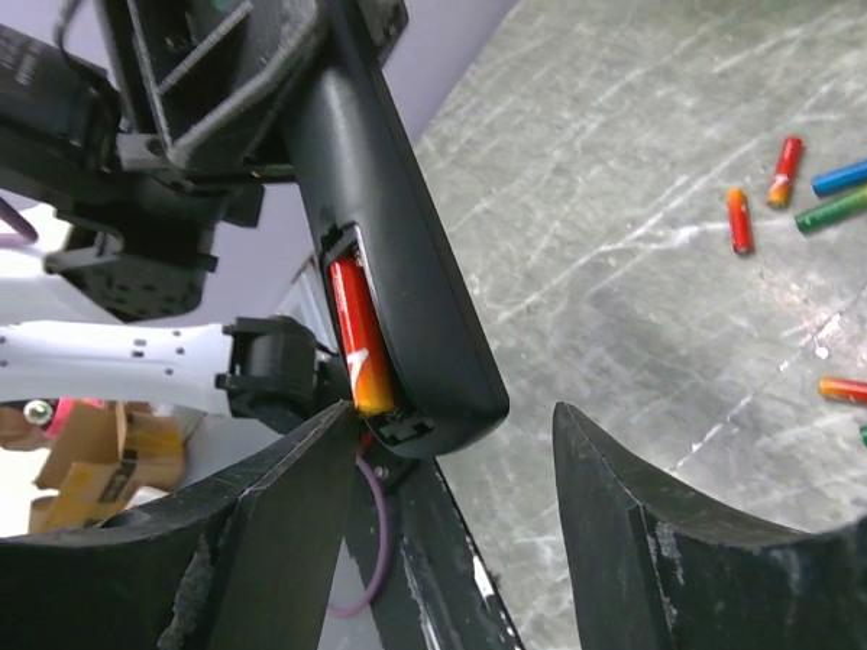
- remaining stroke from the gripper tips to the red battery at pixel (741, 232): 19.5 centimetres.
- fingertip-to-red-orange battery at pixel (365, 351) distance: 2.8 centimetres.
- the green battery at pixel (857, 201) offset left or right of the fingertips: Right by 21.3 centimetres.
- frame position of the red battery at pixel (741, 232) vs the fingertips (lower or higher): Higher.
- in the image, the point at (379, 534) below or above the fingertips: Below.
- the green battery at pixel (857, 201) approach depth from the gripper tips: 17.7 centimetres.
